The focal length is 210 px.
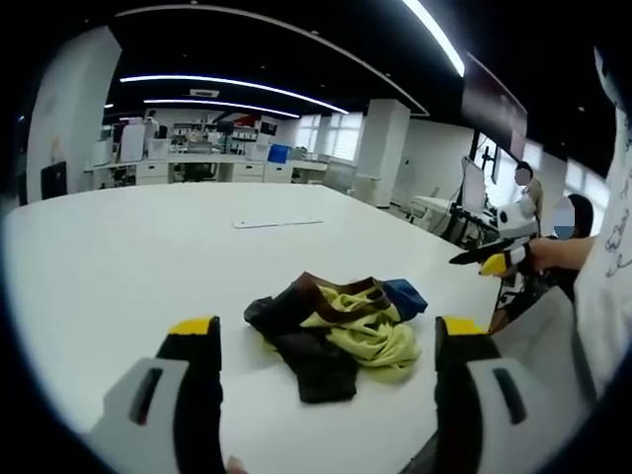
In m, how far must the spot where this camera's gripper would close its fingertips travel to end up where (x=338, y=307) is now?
0.120

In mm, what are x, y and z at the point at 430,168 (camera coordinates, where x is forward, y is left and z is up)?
(4761, -2693, 1640)

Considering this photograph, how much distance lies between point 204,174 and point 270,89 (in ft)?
10.369

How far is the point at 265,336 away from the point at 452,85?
171.80 inches

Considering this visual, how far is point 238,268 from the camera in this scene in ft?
1.177

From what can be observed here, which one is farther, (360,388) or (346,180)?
(346,180)

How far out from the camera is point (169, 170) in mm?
1745

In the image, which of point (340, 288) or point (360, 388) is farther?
point (340, 288)

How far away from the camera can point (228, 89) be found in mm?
4547

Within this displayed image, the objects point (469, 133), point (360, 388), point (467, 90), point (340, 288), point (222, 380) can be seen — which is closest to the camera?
point (222, 380)

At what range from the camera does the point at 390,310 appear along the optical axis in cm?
24.9

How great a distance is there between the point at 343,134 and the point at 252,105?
3.104 m

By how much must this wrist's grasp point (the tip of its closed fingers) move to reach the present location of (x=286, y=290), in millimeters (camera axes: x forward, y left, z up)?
(96, 40, -14)

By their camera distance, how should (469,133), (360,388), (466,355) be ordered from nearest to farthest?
1. (466,355)
2. (360,388)
3. (469,133)

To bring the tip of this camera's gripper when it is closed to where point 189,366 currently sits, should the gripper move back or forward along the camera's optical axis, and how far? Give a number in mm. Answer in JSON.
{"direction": "back", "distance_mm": 71}

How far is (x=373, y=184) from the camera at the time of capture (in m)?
4.192

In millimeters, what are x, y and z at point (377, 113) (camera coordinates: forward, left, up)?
(4390, -1258, 2884)

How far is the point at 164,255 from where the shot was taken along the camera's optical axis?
322 millimetres

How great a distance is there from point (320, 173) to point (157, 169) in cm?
248.4

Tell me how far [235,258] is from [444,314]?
42.5 centimetres

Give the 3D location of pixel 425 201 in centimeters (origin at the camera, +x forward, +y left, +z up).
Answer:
(226.2, -117.2, 35.3)

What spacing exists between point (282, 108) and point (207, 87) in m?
2.606

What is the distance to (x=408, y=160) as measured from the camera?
16.918 ft

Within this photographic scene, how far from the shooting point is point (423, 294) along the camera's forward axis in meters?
0.388

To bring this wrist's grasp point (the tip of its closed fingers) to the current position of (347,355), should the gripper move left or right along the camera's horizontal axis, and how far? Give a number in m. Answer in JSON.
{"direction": "right", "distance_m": 0.026}

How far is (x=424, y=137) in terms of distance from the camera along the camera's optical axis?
4.803m

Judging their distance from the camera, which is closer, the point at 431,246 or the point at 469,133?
the point at 431,246
